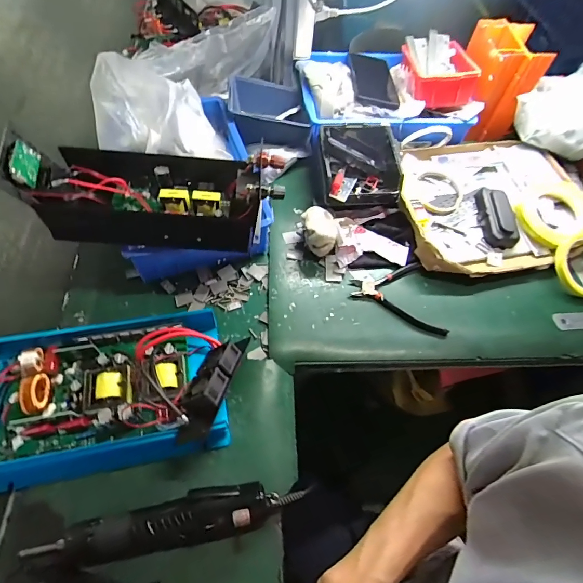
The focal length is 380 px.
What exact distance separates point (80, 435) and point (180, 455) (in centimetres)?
11.2

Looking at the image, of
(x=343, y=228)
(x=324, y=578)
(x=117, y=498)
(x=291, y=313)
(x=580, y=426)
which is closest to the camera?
(x=580, y=426)

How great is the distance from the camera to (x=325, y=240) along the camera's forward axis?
54.0cm

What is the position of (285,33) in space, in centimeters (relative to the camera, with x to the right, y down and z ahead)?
(-1.0, -43.3, 63.6)

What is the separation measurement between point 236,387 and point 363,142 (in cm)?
42.4

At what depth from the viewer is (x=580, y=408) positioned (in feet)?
0.79

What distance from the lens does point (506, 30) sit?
59.3 centimetres

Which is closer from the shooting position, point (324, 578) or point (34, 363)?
point (324, 578)

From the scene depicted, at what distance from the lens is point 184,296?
536mm

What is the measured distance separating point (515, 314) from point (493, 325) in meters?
0.04

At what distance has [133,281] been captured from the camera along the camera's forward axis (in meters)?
0.54

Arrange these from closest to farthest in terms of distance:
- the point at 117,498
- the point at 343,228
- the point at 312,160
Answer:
the point at 117,498
the point at 343,228
the point at 312,160

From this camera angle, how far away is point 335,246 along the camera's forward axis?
549mm

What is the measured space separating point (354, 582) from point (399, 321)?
30.8 centimetres

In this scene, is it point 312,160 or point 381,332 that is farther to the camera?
point 312,160

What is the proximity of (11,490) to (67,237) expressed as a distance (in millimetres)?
288

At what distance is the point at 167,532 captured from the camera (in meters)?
0.37

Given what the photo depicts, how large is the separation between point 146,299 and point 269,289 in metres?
0.17

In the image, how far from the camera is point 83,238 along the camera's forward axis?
1.546 ft

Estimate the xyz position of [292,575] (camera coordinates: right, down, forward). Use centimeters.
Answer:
(0.2, 41.5, 55.3)

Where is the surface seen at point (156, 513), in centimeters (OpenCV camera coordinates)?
(-13.4, 21.9, 37.4)

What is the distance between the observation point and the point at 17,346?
1.529ft

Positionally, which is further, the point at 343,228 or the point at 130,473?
the point at 343,228
